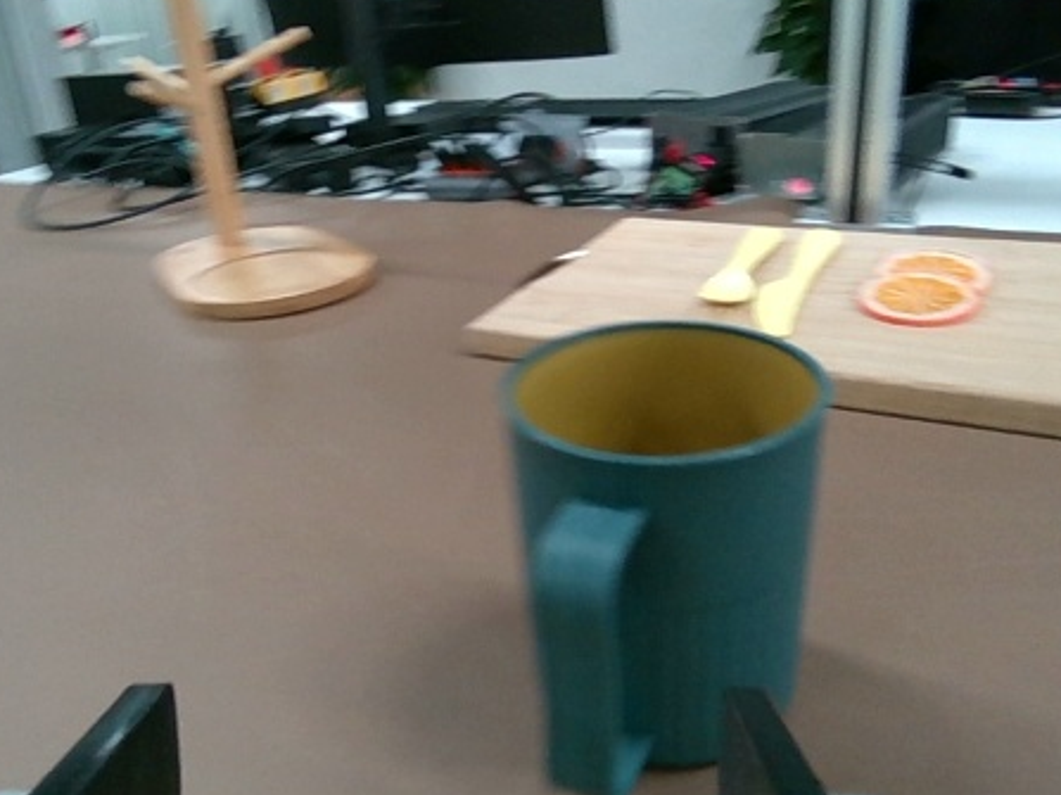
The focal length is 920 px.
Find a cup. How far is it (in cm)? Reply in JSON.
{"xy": [680, 625], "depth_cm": 21.9}
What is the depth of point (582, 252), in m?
0.619
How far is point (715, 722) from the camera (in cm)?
23.6
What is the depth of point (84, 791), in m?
0.117
